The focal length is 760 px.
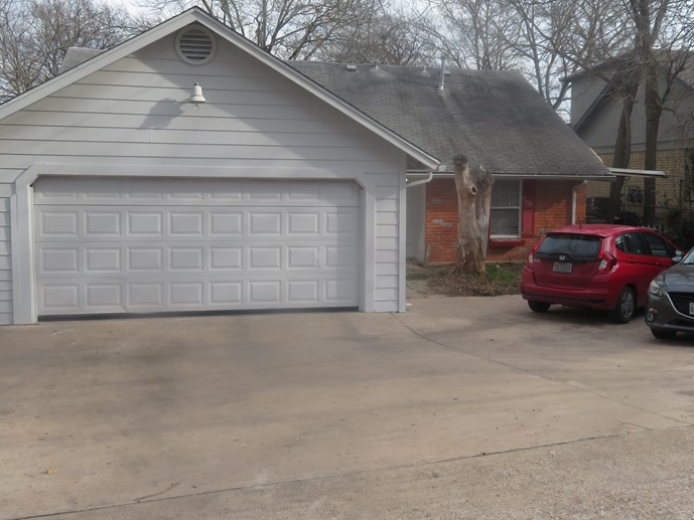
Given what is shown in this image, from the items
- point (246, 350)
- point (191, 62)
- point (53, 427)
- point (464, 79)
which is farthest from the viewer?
point (464, 79)

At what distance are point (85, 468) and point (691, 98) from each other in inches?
806

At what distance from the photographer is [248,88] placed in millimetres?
11893

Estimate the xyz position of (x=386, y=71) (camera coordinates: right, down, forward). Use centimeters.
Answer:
(117, -561, 2221)

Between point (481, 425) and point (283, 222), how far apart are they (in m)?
6.64

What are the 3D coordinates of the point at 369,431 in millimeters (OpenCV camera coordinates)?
(188, 1412, 6309)

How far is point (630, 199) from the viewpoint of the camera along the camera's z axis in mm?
25475

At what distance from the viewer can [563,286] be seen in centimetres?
1223

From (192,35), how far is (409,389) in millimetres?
6867

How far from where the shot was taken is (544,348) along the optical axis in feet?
32.9

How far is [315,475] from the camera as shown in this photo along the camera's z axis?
5337 millimetres

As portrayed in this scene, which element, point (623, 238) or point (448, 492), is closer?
point (448, 492)

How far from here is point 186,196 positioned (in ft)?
39.4

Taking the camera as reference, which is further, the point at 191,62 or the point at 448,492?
the point at 191,62

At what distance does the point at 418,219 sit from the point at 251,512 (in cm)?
1526

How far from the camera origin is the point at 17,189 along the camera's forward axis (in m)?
11.4

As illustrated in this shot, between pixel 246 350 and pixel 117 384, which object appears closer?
pixel 117 384

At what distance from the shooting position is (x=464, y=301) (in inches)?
568

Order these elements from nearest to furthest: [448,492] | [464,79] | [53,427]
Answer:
[448,492]
[53,427]
[464,79]

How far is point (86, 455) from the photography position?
5949 millimetres

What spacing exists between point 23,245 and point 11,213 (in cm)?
50

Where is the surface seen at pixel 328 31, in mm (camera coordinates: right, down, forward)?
(-672, -8490, 27724)

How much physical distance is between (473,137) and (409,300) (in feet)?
23.0
